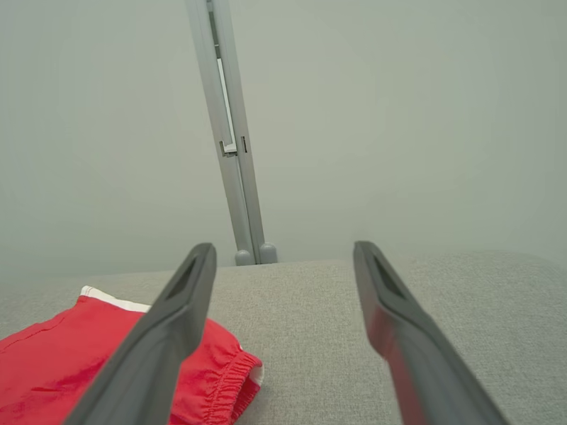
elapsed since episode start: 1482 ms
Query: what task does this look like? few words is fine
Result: Probably picking up or folding clothing
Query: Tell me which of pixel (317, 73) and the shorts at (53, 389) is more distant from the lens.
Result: pixel (317, 73)
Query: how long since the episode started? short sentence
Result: It's been 1482 ms since the episode started.
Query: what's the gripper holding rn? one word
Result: Nothing
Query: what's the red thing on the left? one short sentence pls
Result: It's a red fabric item, likely a garment, with a gathered elastic edge and some white trim.
